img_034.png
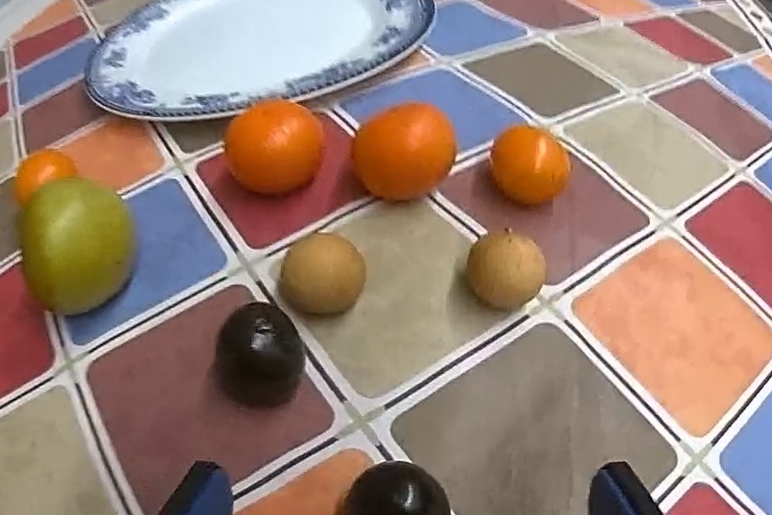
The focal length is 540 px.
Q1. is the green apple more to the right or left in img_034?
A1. left

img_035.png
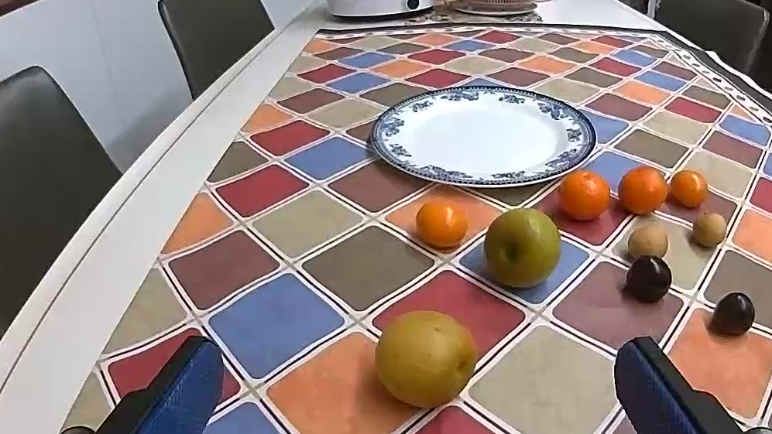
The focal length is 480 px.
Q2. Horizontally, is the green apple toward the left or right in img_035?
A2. right

